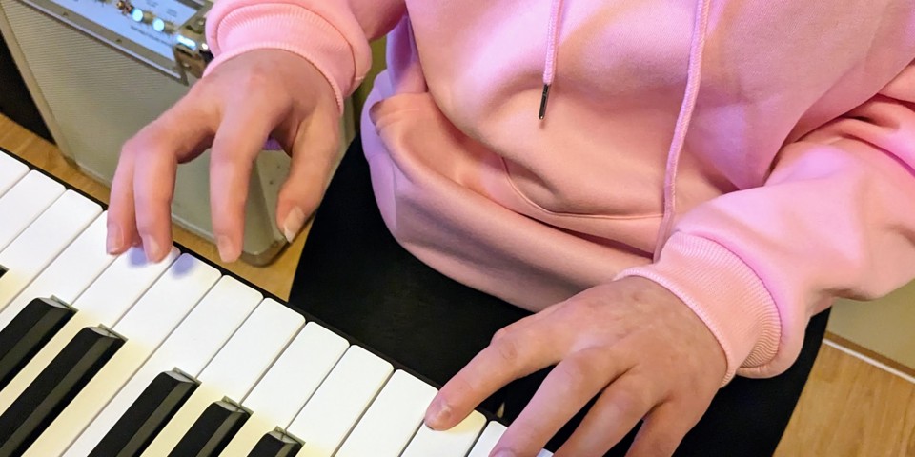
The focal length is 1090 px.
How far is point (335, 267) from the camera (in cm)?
71.3
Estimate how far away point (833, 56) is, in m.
0.535
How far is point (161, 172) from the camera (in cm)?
51.2
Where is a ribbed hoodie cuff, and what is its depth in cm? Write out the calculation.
Pixel: (719, 298)
Edges: (667, 241), (774, 355)
Apparent span = √((774 - 667)² + (355 - 241)²) = 156 px
True span ≈ 7.5 cm
Depth = focal length · true span / apparent span = 1090 · 7.5 / 156 = 52.4 cm
